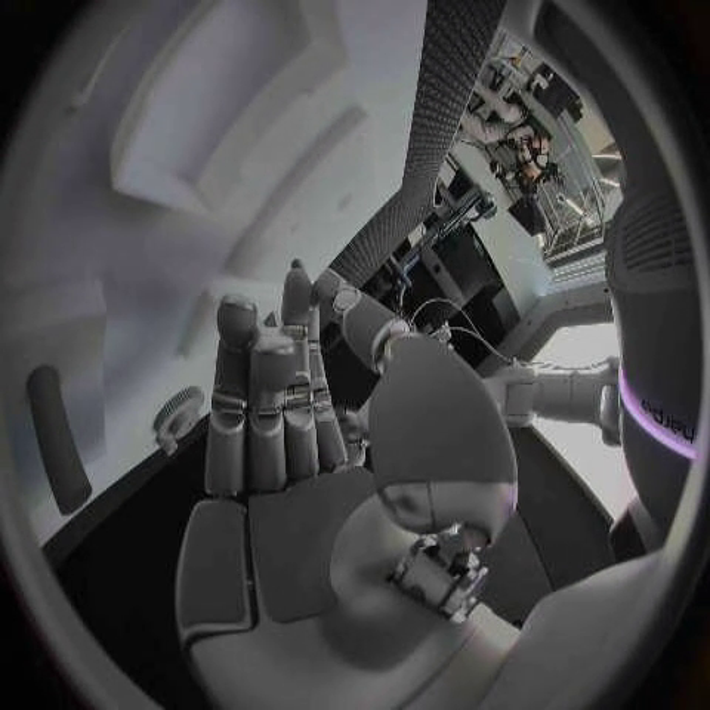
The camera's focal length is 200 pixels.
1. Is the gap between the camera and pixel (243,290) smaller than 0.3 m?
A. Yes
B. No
A. Yes
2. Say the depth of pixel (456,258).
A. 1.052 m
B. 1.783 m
A. 1.052 m
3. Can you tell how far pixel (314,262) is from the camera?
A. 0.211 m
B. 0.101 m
A. 0.211 m
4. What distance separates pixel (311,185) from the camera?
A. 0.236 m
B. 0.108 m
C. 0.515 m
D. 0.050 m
B. 0.108 m
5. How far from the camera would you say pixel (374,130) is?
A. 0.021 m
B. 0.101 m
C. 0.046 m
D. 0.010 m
B. 0.101 m
